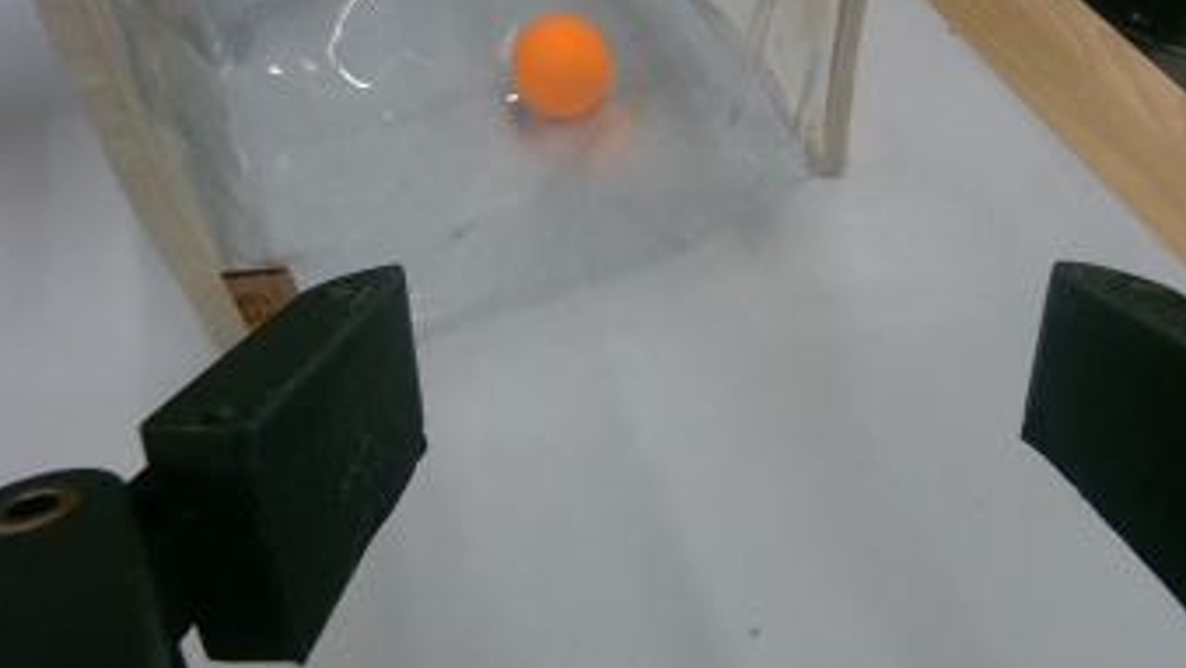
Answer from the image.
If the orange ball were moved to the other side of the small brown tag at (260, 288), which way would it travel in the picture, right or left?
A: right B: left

B

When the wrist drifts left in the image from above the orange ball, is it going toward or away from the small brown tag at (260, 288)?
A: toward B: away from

A

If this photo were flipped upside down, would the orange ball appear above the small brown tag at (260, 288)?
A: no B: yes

A

